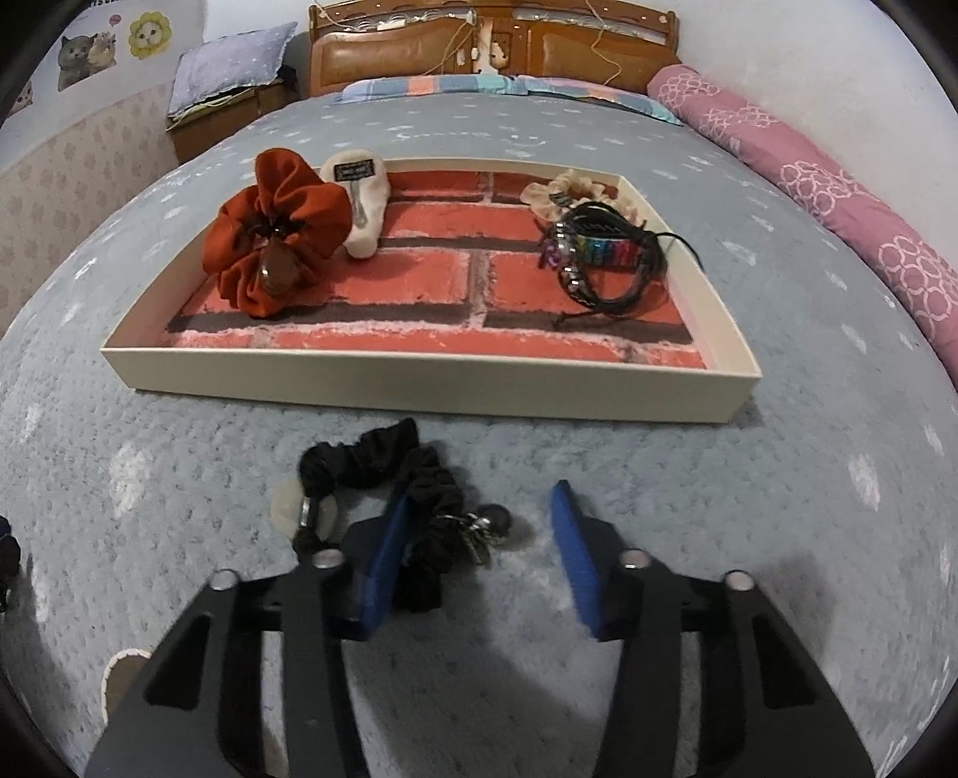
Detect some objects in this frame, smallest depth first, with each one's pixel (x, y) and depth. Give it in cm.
1. shallow white box: [496, 386], 13.1 cm
2. orange scrunchie: [287, 187], 15.8 cm
3. black braided bracelet: [590, 233], 20.4 cm
4. beige scrunchie: [579, 188], 25.8 cm

